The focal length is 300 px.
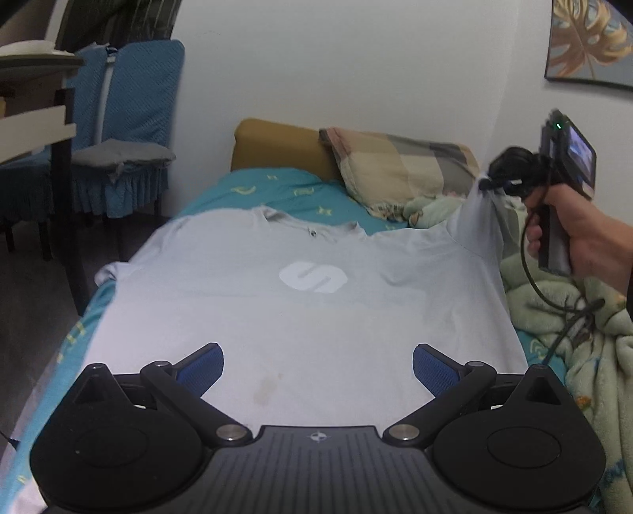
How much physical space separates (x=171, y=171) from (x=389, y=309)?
47.01 inches

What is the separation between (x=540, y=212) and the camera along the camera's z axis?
0.784 feet

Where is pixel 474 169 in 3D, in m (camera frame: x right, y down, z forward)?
(0.642, -0.434, 1.046)

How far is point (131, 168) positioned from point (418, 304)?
0.930 m

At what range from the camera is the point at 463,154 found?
3.440 feet

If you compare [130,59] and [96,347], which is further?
[130,59]

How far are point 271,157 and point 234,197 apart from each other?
41.5 centimetres

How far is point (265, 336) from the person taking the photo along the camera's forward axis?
0.320 metres

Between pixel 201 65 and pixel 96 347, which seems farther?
pixel 201 65

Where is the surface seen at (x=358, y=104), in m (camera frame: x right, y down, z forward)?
(0.159, -0.694, 1.058)

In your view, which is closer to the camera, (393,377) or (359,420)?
(359,420)

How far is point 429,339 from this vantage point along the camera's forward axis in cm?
37.3

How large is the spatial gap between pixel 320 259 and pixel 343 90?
0.907 metres

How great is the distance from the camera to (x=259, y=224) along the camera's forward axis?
55.3 cm

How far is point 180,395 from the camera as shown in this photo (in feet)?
0.237

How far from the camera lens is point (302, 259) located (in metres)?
0.470

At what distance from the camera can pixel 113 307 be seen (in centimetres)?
28.6

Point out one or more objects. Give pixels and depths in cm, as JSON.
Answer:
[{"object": "T-shirt", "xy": [301, 316], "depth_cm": 35.6}, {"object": "patchwork pillow", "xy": [400, 170], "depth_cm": 93.6}, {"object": "mustard headboard", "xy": [277, 146], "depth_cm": 100.4}, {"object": "bed", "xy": [253, 190], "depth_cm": 75.0}, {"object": "white logo", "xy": [313, 277], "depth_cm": 42.5}]
